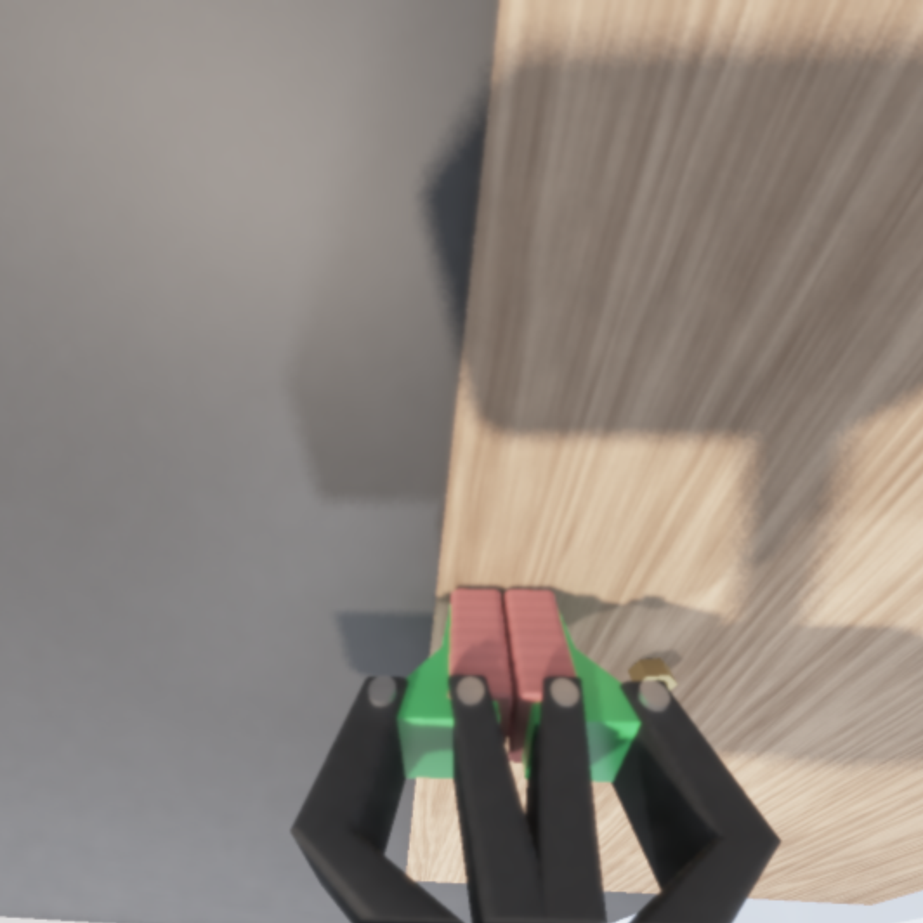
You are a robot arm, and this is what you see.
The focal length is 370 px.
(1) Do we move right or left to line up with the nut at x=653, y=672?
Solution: For the nut at x=653, y=672, it's right.
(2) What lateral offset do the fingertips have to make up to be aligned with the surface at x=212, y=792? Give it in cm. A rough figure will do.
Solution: Probably 12 cm left.
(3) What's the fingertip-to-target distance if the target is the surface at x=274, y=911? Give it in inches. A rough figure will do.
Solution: I estimate 17 in.
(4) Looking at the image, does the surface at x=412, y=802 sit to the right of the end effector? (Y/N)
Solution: N
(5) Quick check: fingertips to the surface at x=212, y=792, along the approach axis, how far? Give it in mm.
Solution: Estimated 10 mm.
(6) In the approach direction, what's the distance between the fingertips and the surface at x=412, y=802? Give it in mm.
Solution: Estimated 10 mm.
